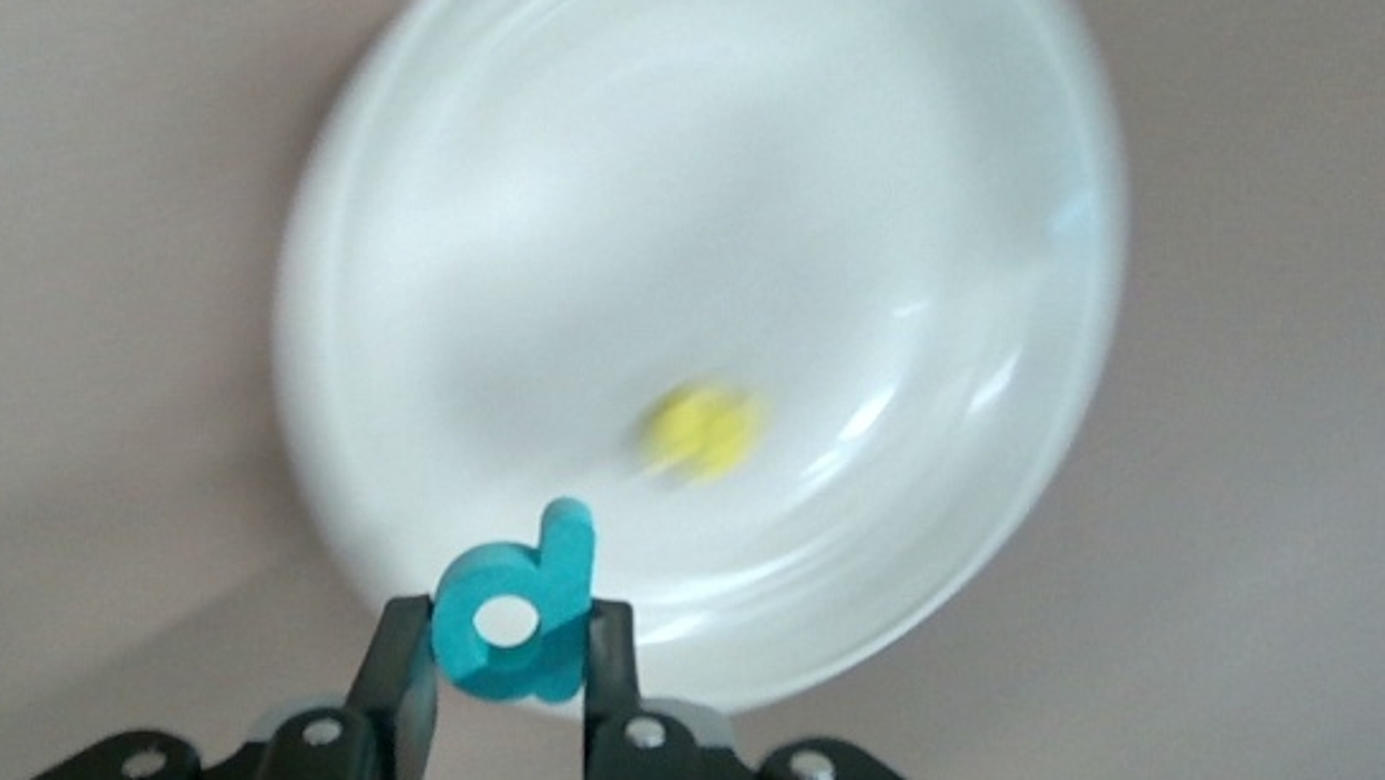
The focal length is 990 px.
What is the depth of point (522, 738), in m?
0.256
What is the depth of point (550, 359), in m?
0.229
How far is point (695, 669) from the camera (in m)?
0.252
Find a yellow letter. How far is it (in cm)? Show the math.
Position in the image: (705, 428)
Edge pixels: (700, 384), (700, 478)
Size in the image = 478 − 384 = 94 px
Real size ≈ 2.4 cm
Distance = focal length × real size / size in the image = 990 × 2.4 / 94 = 25.3 cm
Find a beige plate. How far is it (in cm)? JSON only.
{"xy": [875, 24], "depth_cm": 22.9}
